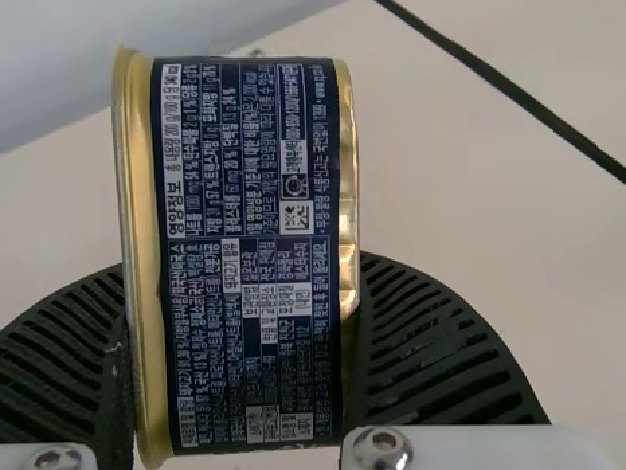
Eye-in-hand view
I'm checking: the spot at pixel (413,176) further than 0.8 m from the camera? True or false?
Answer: False
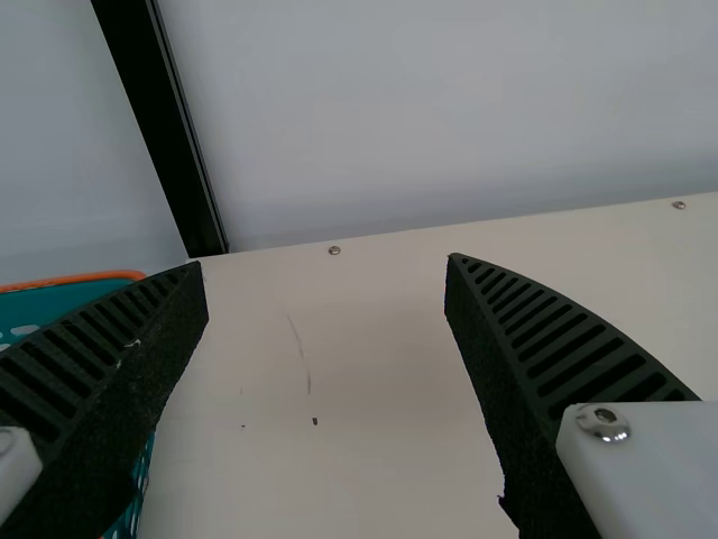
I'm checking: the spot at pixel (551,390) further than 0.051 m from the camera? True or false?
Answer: True
